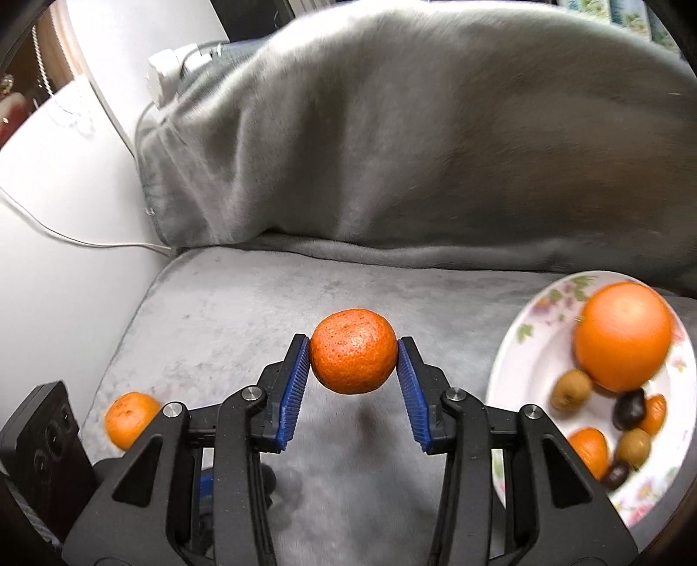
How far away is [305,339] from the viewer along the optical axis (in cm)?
11.5

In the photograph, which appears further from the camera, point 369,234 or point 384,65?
point 369,234

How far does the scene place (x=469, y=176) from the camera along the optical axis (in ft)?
0.476

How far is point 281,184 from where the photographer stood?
0.696 ft

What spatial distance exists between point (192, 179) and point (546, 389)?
379 mm

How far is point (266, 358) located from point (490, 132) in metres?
0.229

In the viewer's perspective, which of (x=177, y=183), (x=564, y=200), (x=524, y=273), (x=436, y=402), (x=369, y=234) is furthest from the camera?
(x=177, y=183)

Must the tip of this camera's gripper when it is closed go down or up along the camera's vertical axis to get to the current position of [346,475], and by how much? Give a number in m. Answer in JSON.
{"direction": "down", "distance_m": 0.090}

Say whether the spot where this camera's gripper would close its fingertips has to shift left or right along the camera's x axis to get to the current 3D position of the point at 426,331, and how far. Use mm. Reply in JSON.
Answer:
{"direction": "right", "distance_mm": 53}

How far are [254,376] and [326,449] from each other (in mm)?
89

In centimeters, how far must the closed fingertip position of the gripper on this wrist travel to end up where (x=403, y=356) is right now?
3.2

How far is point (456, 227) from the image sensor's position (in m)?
0.189

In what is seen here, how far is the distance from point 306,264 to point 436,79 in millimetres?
205

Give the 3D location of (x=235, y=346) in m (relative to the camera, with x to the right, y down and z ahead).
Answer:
(-0.107, 0.067, 0.229)

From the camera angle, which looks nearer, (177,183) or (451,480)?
(451,480)

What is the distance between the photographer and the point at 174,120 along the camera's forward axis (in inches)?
7.11

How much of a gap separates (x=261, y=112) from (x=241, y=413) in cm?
18.6

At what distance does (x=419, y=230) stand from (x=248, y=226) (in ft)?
0.585

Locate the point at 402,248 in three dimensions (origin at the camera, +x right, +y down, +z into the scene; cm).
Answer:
(4.7, -2.3, 23.5)

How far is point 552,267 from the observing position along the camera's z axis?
172 mm

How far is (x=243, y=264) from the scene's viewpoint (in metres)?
0.303

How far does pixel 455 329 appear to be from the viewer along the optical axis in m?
0.177

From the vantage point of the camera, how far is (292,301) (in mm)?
242

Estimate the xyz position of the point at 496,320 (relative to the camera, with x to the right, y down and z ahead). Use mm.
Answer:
(104, 32, 168)

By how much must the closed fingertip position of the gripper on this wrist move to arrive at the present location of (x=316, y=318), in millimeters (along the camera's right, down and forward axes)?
(-29, 0, 93)

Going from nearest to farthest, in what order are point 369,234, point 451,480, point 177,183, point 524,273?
point 451,480, point 524,273, point 369,234, point 177,183

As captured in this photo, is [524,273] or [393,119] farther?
[524,273]
